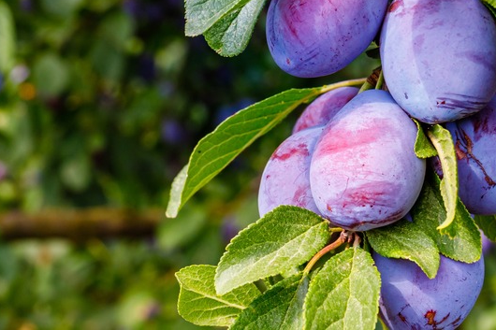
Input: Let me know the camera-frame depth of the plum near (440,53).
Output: About 14.7 inches from the camera.
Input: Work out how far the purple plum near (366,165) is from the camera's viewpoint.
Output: About 14.6 inches.
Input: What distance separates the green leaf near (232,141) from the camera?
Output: It's roughly 16.7 inches from the lens.
